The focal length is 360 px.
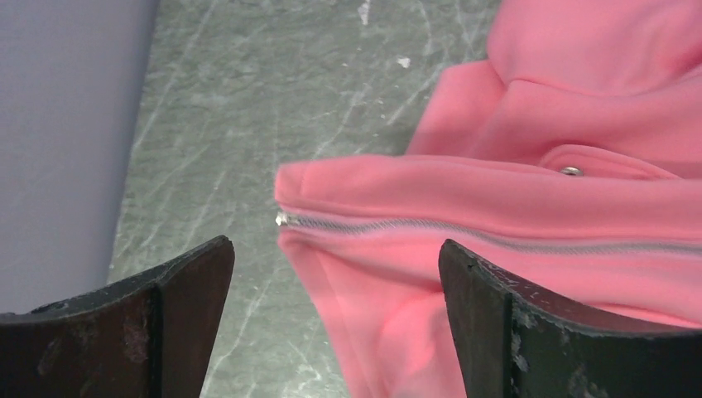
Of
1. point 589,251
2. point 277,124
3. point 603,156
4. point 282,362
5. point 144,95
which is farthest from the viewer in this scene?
point 144,95

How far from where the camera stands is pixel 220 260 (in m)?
0.133

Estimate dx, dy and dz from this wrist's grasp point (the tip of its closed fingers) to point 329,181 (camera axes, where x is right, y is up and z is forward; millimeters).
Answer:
(-8, 31, 88)

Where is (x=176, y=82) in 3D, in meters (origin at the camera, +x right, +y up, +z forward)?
(-0.211, 0.144, 0.431)

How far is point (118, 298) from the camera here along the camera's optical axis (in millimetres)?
83

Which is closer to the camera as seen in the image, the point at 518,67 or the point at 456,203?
the point at 456,203

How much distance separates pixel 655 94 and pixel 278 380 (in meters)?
0.372

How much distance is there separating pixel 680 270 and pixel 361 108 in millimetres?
279

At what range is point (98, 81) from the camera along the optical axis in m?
0.409

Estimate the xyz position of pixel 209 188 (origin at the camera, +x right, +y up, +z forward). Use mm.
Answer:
(-155, 14, 394)

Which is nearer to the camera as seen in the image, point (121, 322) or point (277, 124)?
point (121, 322)

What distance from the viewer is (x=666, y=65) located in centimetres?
24.3

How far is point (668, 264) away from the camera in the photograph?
19.9 centimetres

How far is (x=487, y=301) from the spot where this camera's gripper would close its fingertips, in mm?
69

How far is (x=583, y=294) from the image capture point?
205 millimetres

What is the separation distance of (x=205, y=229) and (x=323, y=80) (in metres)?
0.205

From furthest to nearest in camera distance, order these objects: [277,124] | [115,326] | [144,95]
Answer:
[144,95] → [277,124] → [115,326]

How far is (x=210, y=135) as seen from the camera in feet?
1.332

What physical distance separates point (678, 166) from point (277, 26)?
392 mm

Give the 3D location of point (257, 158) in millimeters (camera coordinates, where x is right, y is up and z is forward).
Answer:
(-100, 46, 387)

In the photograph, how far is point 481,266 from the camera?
0.107 meters

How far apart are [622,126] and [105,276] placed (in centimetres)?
51.3

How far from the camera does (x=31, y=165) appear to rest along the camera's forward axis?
0.344m

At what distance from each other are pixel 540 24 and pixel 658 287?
207 mm

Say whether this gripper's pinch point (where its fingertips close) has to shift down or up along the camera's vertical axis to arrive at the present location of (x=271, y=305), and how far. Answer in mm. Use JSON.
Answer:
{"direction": "down", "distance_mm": 86}

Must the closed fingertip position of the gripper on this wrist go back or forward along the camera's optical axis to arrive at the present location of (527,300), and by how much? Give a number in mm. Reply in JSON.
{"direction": "back", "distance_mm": 68}

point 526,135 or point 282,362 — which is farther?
point 282,362
